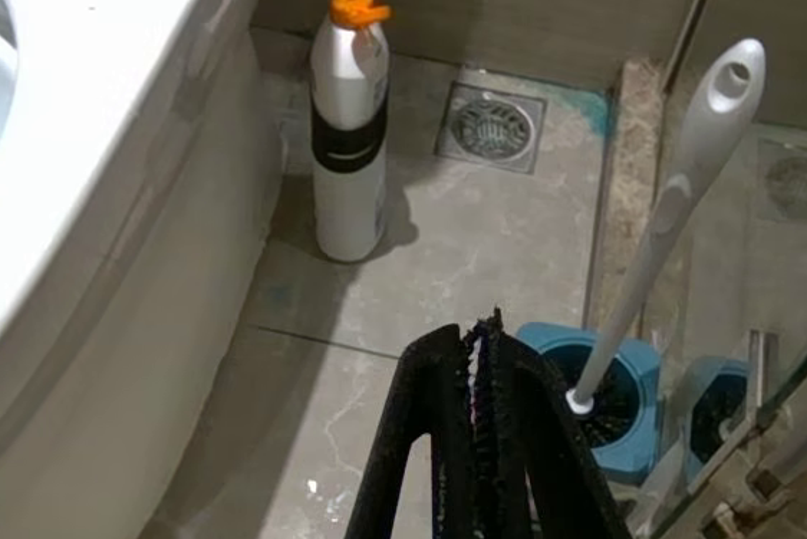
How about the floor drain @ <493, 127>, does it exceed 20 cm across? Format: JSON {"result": false}
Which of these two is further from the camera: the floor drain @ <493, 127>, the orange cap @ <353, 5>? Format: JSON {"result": "floor drain"}
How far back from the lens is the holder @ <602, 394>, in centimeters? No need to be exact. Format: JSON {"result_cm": 61}
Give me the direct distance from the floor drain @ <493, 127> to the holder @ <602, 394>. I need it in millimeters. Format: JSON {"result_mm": 422}
